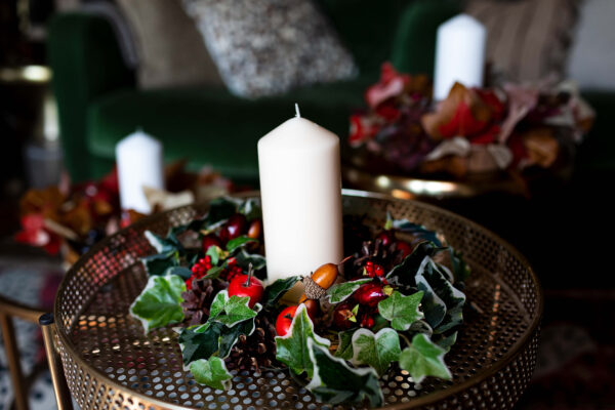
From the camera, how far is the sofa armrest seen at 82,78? Estimated at 237.9 centimetres.
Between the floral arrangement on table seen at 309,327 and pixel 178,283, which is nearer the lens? The floral arrangement on table seen at 309,327 is the nearer one.
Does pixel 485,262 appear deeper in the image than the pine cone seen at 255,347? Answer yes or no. Yes.
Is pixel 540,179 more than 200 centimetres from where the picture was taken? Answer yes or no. No.
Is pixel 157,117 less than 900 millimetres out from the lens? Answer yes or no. No.
